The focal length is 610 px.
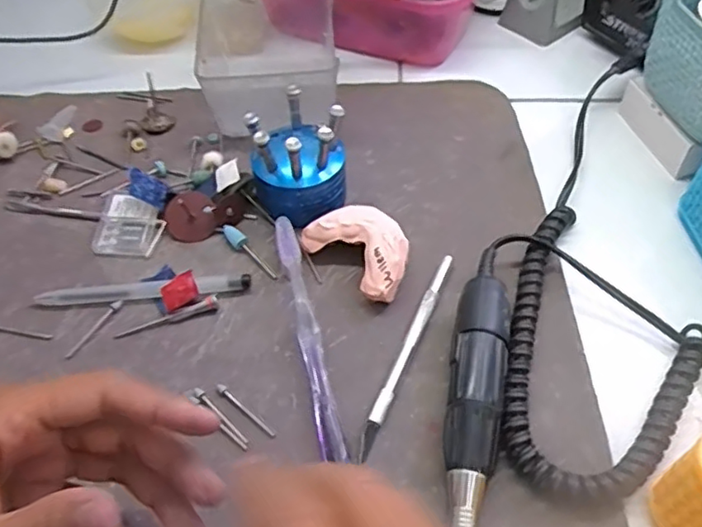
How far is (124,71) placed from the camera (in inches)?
20.74

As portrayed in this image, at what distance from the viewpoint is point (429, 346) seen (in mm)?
339

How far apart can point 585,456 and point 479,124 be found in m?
0.249

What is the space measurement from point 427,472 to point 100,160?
0.315 meters

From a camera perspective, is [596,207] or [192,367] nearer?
[192,367]

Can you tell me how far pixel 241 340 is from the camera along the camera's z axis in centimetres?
34.4

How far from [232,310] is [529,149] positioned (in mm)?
236

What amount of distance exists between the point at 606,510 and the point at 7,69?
0.526 metres

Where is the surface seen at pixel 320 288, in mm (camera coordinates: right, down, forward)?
(-18, 15, 364)

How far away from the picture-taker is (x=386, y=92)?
0.484m

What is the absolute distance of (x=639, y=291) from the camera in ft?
1.252

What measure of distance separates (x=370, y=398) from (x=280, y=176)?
0.486 feet

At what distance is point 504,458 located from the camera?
0.297 m

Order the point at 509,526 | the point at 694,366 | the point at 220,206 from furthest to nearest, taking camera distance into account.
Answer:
the point at 220,206 → the point at 694,366 → the point at 509,526

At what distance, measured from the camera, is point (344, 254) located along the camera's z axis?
38.1 cm

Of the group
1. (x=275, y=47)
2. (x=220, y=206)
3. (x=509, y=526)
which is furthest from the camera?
(x=275, y=47)

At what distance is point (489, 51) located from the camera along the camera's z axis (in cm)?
53.3

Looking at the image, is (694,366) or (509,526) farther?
(694,366)

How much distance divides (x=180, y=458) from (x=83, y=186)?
251 mm

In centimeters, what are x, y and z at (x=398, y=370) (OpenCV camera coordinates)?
(2.5, 5.7, 32.6)

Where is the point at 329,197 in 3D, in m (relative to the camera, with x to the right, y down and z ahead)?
(-0.014, -0.042, 0.384)

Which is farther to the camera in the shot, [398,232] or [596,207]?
[596,207]

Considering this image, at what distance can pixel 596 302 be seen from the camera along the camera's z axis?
35.5 centimetres
